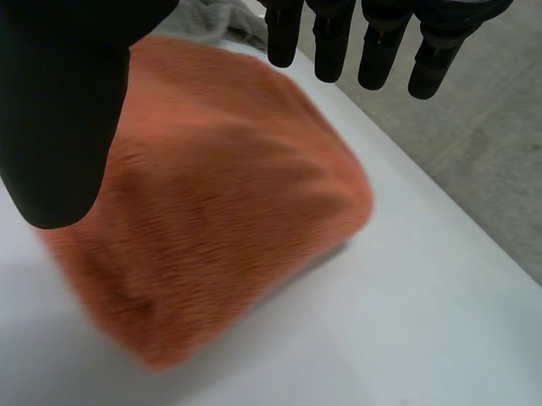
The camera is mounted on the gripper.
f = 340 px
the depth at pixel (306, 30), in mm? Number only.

846

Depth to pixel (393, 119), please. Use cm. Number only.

71.0

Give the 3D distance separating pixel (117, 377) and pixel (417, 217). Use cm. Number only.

39.0

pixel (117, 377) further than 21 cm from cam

no

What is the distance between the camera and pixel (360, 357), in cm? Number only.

19.6

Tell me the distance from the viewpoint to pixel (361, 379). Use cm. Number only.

18.4

